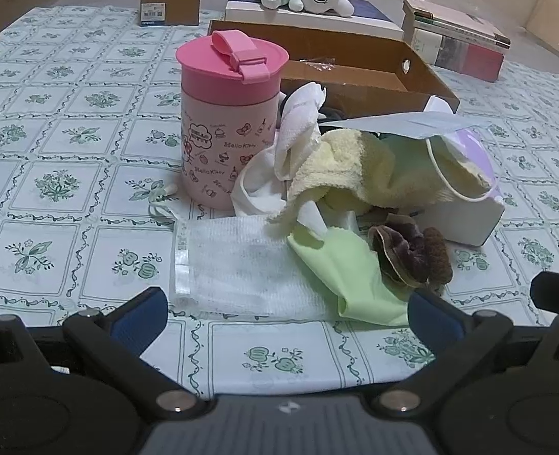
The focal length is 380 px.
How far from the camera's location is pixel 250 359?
9.77 inches

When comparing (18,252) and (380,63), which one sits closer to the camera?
(18,252)

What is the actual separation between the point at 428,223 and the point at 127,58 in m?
0.514

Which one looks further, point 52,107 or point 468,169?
point 52,107

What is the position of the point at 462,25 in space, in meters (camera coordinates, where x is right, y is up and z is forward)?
(0.392, 0.426, 0.666)

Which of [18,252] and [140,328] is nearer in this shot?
[140,328]

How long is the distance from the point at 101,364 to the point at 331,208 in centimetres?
25.5

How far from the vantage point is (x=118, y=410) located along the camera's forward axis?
0.188 feet

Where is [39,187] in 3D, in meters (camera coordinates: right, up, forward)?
(-0.240, 0.035, 0.325)

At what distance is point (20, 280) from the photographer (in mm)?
257

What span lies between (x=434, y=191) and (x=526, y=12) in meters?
1.921

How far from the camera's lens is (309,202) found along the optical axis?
0.287 m

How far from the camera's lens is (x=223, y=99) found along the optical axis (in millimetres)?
274

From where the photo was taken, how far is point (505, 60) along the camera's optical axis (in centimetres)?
89.4

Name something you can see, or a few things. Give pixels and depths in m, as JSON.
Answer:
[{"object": "gauze cloth", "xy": [243, 269], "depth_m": 0.301}, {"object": "pink cup", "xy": [227, 125], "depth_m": 0.292}]

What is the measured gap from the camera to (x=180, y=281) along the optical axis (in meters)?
0.270

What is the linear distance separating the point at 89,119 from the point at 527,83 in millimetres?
980

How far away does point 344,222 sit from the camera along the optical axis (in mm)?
315
